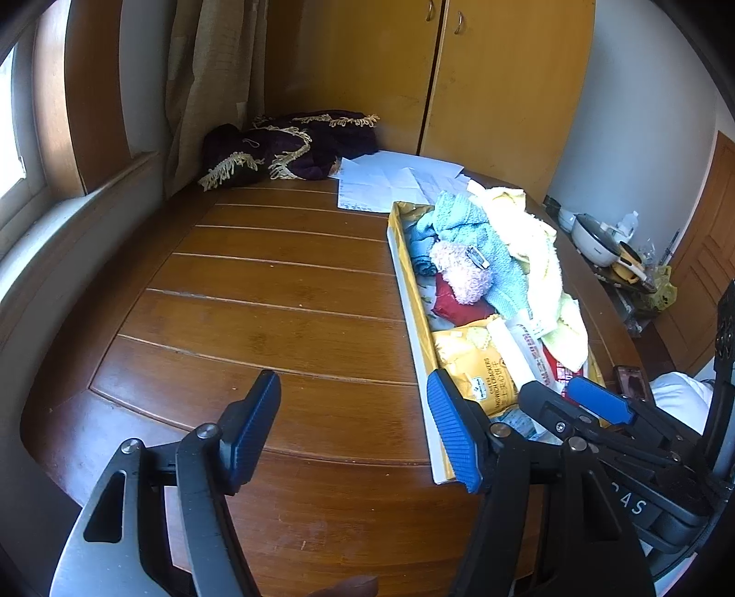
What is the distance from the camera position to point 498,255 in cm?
22.5

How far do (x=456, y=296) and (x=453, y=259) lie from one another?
0.093ft

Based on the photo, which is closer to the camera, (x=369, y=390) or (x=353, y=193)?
(x=369, y=390)

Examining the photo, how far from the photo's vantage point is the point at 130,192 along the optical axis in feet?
0.96

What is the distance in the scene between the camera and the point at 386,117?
22.84 inches

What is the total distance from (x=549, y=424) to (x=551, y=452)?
52 millimetres

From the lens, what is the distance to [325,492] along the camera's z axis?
0.15 metres

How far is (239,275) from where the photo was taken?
27.5 centimetres

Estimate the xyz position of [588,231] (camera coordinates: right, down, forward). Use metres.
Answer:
(0.969, -0.290, 0.849)

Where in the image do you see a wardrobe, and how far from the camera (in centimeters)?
(483,74), 45.4 centimeters

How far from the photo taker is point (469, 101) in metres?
0.52

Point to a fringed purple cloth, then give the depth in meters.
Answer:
(294, 147), 0.435 meters

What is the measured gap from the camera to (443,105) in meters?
0.54

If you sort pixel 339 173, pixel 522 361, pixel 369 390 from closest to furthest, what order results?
pixel 522 361
pixel 369 390
pixel 339 173

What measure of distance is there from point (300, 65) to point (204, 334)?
63.8 centimetres

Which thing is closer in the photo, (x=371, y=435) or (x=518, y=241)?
(x=371, y=435)

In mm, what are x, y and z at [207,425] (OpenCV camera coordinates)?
(-46, 39, 74)

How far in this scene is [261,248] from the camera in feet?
1.02

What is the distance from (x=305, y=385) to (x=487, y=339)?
13.3 cm
